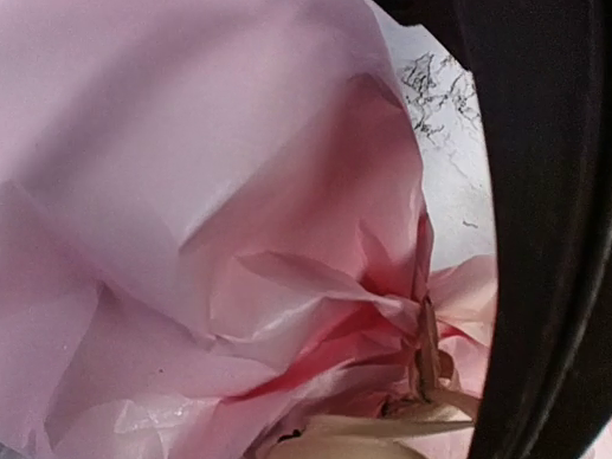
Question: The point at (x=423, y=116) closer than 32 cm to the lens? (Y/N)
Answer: Y.

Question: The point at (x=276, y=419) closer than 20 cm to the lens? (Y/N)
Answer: Y.

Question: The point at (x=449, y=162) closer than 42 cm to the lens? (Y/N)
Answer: Y.

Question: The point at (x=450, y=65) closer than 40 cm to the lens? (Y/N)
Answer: Y.

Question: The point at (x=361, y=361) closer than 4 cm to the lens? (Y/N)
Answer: N.

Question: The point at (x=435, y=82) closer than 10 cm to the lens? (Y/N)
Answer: N.

